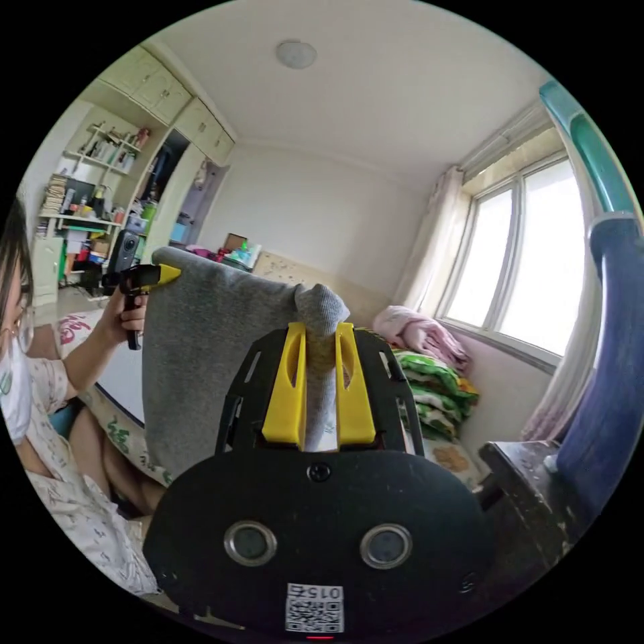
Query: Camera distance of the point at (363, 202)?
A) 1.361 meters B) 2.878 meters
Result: B
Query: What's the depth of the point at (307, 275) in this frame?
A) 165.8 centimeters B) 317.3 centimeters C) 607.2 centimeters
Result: B
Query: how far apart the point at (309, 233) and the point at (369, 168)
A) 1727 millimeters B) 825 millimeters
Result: A
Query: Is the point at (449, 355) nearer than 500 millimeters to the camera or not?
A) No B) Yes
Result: A
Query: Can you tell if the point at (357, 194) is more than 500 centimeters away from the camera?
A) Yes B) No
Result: B
